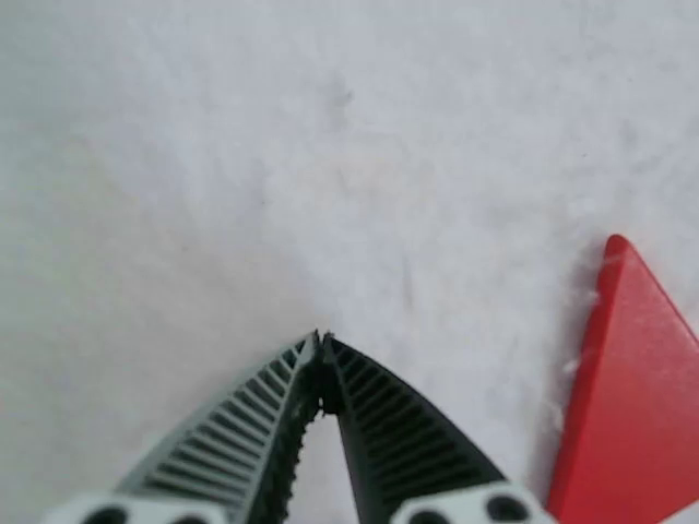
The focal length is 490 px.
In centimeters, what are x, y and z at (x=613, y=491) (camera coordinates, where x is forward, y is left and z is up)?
(12.4, -6.6, -5.7)

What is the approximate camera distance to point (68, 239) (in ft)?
0.420

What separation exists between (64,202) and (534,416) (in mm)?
131

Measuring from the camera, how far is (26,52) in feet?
0.391

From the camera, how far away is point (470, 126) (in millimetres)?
113

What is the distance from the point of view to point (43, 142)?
0.123 metres

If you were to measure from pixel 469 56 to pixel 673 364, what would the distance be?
8.6 centimetres

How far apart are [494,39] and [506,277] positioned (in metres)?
0.054

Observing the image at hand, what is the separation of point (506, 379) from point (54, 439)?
0.127m

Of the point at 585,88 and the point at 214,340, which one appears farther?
the point at 214,340

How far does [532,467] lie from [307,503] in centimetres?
6.2

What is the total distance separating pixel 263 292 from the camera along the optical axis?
126 mm

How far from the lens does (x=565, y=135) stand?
0.365 feet

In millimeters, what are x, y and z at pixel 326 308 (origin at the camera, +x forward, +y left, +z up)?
(125, 6, -12)

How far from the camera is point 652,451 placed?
0.121 meters

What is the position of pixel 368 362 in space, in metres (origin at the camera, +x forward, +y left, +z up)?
(0.108, -0.004, -0.022)

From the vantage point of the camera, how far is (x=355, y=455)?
0.089m

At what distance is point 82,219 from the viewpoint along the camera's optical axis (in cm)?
12.6

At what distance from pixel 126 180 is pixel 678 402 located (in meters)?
0.144
